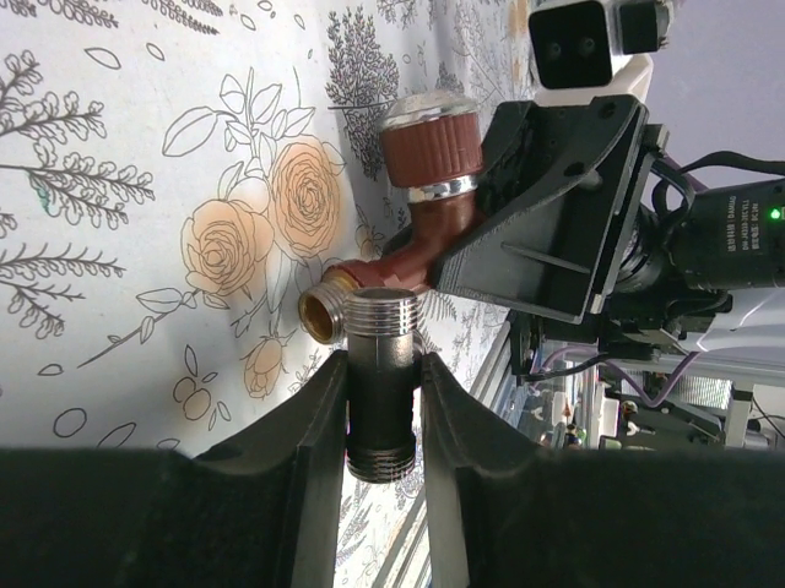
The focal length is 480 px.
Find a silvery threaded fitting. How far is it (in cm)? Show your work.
Location: (380, 315)
Opposite edges: (381, 288), (381, 483)
Apparent size = 483 − 288 = 195 px
Actual size ≈ 5.2 cm
Distance from the camera = focal length × actual size ÷ apparent size = 480 × 5.2 ÷ 195 = 12.8 cm
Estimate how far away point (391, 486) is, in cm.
23.6
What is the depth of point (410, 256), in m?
0.173
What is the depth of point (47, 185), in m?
0.089
